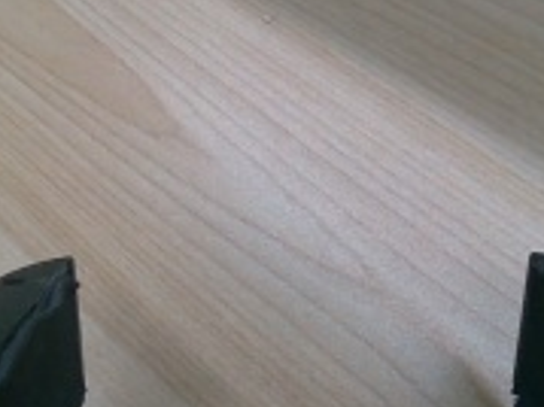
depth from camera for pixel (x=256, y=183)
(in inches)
5.2 inches or so.
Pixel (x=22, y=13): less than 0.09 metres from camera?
no
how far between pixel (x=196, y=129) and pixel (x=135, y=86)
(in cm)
About 1.9 centimetres apart.
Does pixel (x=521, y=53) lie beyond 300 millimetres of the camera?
no
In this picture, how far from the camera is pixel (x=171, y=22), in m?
Estimated at 0.157 metres.
